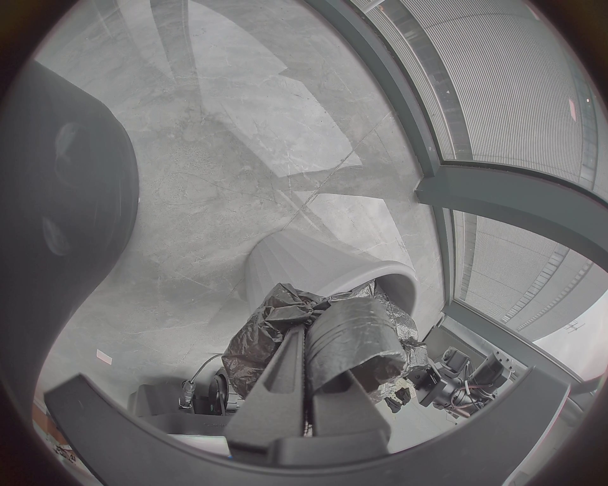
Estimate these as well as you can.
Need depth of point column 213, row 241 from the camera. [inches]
11.2
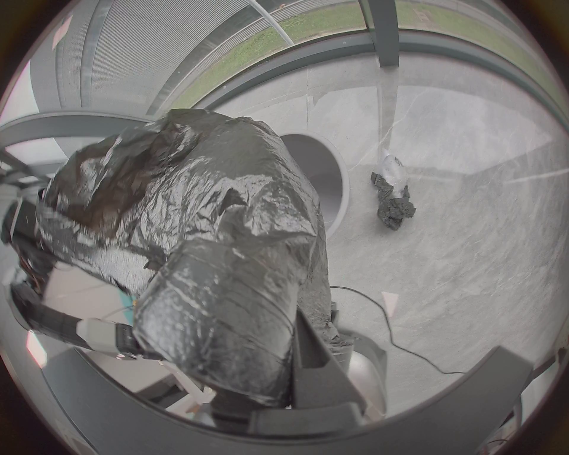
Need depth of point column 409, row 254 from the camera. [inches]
14.1
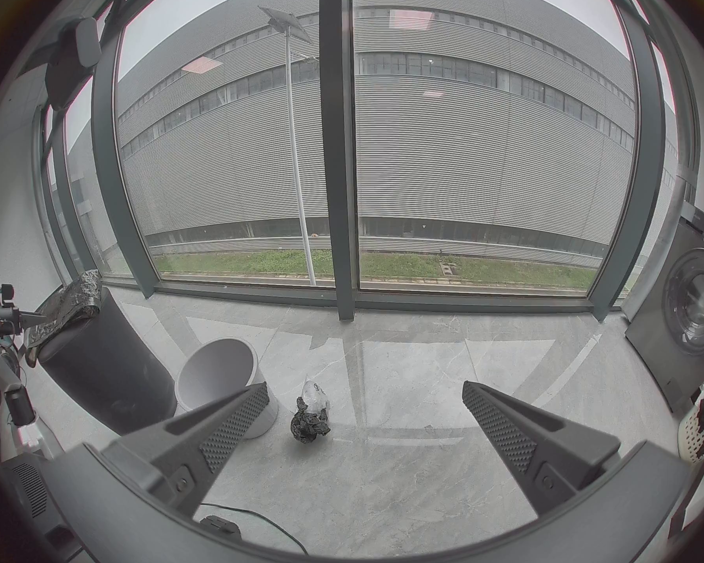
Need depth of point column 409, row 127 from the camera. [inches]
22.9
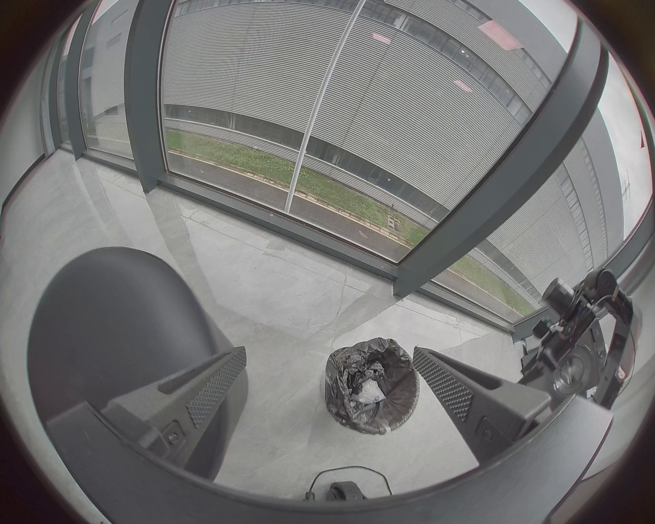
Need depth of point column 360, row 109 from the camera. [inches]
17.3
